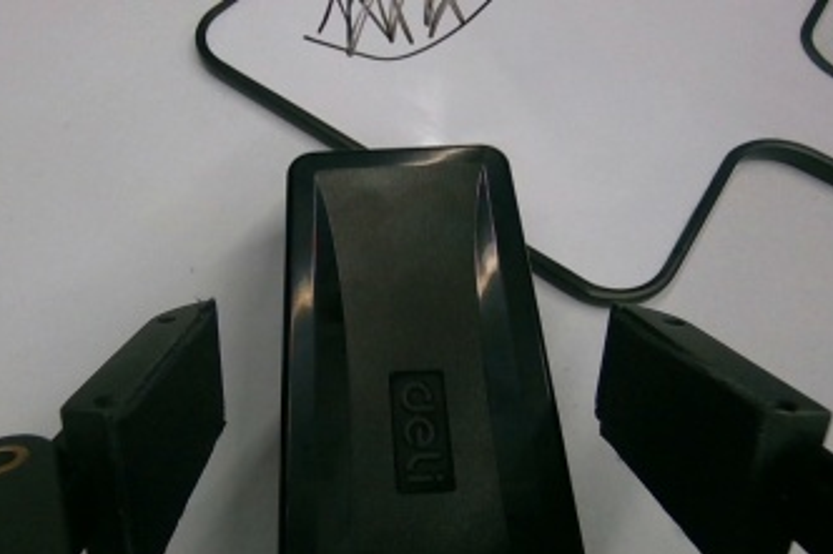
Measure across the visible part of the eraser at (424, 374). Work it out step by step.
Physical size ≈ 4.9 cm
Opposite edges: (284, 374), (548, 374)
Apparent size = 548 − 284 = 264 px
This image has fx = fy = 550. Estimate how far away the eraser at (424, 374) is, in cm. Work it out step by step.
Distance from the camera = focal length × physical size ÷ apparent size = 550 × 4.9 ÷ 264 = 10.2 cm
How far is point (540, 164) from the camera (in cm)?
15.9
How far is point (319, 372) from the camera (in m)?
0.100
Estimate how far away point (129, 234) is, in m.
0.148
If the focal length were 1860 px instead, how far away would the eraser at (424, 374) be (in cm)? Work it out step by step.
Distance from the camera = focal length × physical size ÷ apparent size = 1860 × 4.9 ÷ 264 = 34.5 cm
